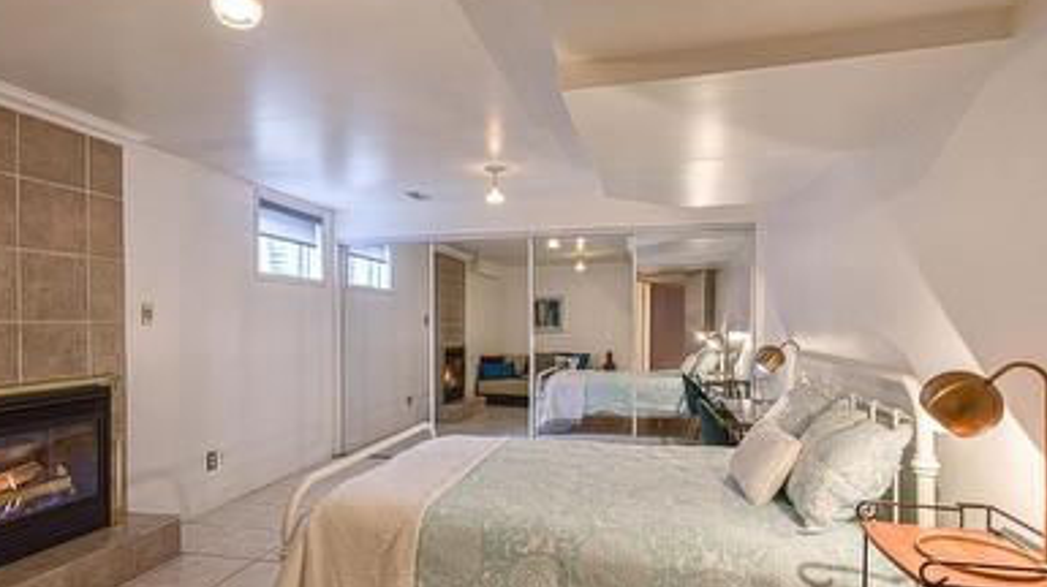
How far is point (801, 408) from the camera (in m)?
2.689
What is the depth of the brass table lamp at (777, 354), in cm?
367.0
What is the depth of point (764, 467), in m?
2.281
